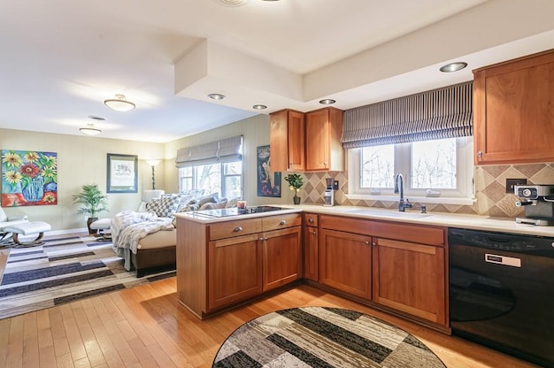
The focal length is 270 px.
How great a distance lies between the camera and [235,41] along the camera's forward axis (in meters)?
2.32

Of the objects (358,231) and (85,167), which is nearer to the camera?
(358,231)

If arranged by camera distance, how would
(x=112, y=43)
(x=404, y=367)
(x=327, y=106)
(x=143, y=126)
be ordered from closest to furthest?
1. (x=404, y=367)
2. (x=112, y=43)
3. (x=327, y=106)
4. (x=143, y=126)

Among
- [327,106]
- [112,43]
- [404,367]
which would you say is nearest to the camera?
[404,367]

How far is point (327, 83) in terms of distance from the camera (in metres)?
2.83

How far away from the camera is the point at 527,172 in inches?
87.1

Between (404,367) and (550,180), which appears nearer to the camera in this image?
(404,367)

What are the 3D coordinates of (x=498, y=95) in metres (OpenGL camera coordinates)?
(1.68, 0.67, -2.07)

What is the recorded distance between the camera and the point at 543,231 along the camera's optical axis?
172 cm

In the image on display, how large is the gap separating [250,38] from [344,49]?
872 mm

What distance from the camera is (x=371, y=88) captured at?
262 cm

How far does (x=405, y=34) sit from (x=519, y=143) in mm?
1194

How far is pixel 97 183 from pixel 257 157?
15.5ft

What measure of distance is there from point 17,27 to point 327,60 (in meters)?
2.59

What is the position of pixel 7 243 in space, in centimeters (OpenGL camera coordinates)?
(-510, -113, -514)

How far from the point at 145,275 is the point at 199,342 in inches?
72.8

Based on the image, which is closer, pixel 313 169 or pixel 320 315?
pixel 320 315

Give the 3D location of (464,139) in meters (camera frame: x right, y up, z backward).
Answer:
(1.76, 0.42, -2.58)

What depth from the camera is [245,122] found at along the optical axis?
4.81 m

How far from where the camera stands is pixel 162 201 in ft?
17.5

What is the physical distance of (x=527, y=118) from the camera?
6.43 ft

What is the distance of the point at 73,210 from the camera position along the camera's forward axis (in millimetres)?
6476

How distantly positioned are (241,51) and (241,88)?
12.8 inches
